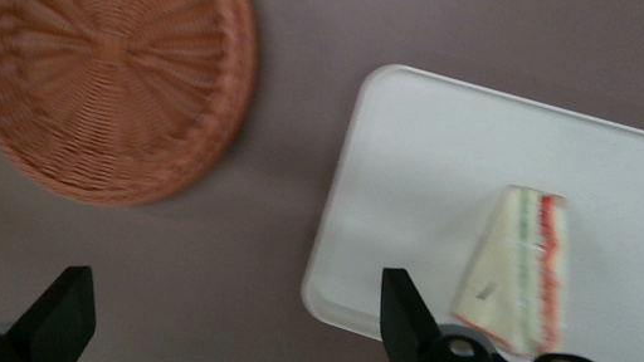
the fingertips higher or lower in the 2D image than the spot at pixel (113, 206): Lower.
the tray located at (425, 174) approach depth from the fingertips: 28.8 centimetres.
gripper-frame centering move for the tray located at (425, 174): 15.2 centimetres right; 4.9 centimetres down.
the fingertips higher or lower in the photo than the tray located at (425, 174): Lower.
